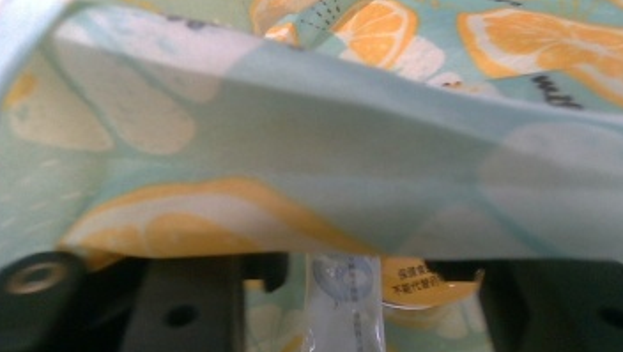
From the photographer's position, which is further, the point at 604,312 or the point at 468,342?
the point at 468,342

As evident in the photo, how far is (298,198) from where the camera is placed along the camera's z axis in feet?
0.204

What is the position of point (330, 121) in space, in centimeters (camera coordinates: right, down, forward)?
(0.3, -0.9, 6.1)

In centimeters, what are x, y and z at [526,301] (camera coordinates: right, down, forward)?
(3.2, 1.9, 5.6)

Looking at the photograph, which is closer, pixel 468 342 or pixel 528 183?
pixel 528 183

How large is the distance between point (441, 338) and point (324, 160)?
0.095 meters

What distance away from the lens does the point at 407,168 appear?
6.0cm

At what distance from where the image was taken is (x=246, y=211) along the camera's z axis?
63 mm

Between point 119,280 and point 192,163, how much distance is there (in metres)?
0.023

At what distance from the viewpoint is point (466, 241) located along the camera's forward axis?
6.0 centimetres

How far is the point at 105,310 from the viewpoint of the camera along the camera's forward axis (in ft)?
0.206

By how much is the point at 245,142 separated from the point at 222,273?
2.2 cm

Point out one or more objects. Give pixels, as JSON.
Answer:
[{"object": "clear packet", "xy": [342, 322]}, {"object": "orange label", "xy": [422, 280]}]

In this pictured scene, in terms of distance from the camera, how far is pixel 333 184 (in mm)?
62

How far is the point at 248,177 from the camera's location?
6.5cm

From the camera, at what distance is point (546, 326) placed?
0.052 m

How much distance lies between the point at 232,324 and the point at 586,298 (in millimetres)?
49

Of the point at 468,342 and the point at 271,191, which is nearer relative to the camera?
the point at 271,191
